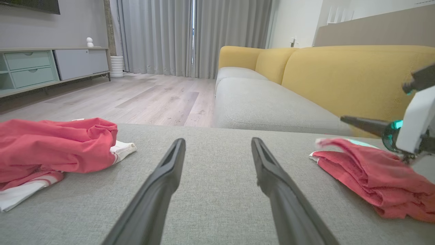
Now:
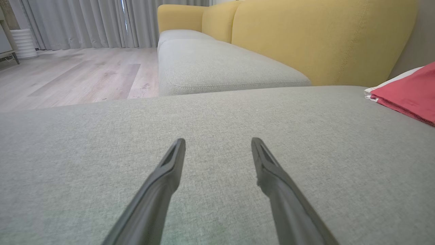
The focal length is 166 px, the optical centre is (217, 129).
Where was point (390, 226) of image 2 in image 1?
[362, 232]
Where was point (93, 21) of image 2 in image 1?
[168, 54]
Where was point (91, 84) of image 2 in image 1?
[160, 104]
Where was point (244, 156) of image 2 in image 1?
hidden
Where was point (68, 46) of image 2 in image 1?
[146, 71]
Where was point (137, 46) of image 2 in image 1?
[197, 76]
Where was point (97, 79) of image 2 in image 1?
[164, 101]
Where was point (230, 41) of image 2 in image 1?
[280, 82]
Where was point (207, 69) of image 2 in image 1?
[258, 110]
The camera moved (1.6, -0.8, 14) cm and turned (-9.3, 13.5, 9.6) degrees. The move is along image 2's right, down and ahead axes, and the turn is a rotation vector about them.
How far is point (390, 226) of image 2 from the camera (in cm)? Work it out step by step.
In image 1: (362, 232)
Lens distortion: too large to triangulate
Depth by eye: about 11.7 cm
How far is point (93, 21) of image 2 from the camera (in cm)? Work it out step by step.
In image 1: (168, 54)
Lens distortion: too large to triangulate
Depth by eye: about 268.1 cm
